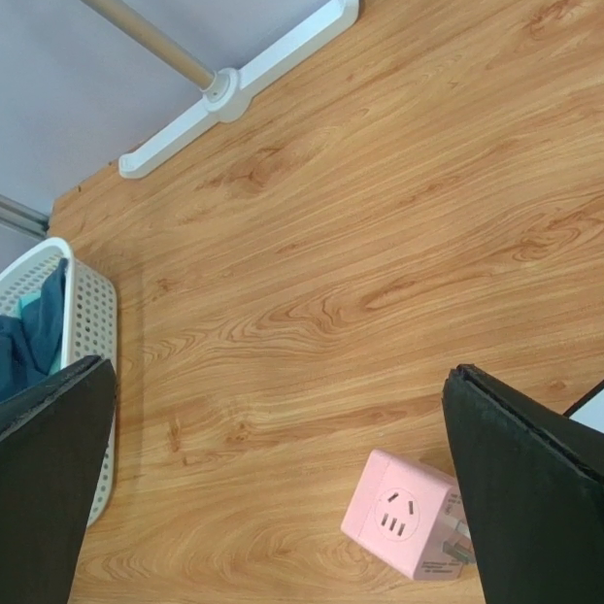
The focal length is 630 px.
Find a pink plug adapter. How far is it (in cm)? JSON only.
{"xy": [406, 513], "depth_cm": 37.3}
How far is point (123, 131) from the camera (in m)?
0.84
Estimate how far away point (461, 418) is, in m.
0.13
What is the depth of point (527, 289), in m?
0.43
